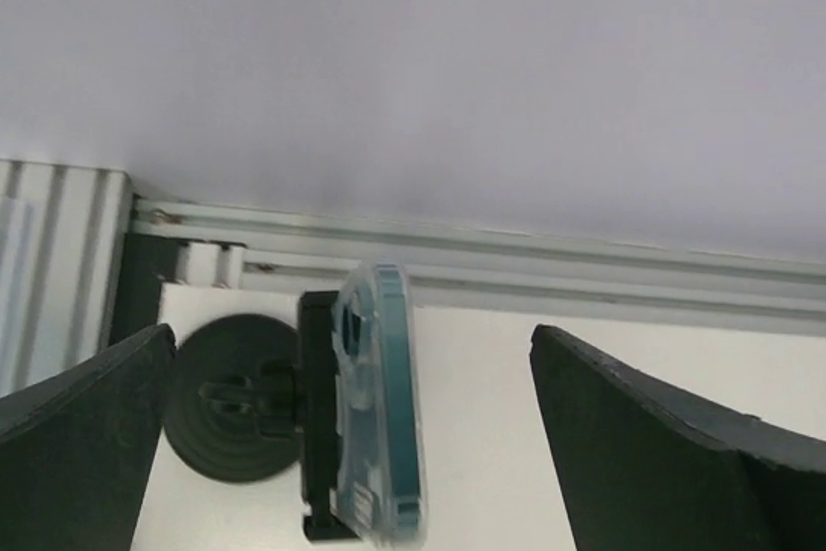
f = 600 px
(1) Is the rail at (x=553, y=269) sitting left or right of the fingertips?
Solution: right
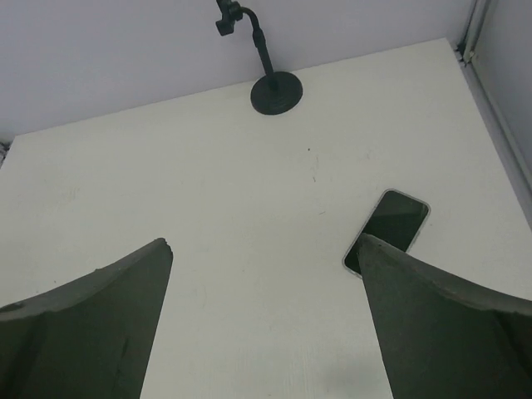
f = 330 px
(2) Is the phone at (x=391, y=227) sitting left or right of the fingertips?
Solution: right
